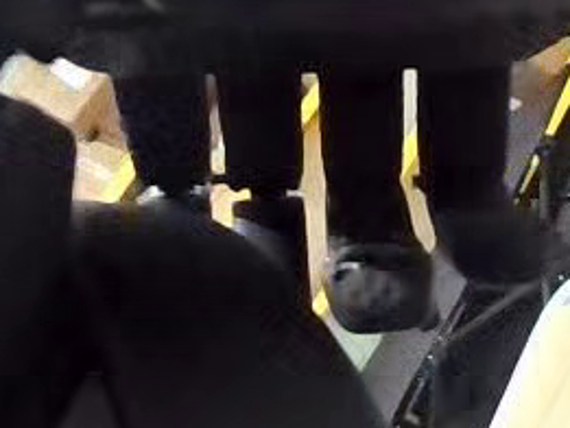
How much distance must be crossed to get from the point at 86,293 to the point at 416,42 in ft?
0.132

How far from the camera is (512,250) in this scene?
0.116 m

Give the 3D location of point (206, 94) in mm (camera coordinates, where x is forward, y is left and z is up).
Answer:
(117, 14, 21)

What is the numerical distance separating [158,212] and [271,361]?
21 millimetres

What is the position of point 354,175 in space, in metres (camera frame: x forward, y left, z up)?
(0.122, -0.013, 0.007)

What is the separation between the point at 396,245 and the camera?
12.6cm

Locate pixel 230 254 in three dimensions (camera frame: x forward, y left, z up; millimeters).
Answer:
(69, 6, -4)

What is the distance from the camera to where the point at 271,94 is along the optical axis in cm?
11.6

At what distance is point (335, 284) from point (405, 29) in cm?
7.1

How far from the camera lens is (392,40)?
65 millimetres

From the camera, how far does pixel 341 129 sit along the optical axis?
120 mm

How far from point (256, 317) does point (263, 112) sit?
0.060 metres

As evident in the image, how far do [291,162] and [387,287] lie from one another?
2.9 centimetres

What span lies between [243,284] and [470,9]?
0.034 metres

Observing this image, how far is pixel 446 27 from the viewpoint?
0.063 meters

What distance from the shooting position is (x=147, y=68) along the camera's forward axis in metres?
0.070

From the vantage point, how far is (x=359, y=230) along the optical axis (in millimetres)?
126

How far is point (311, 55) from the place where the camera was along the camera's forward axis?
0.222ft
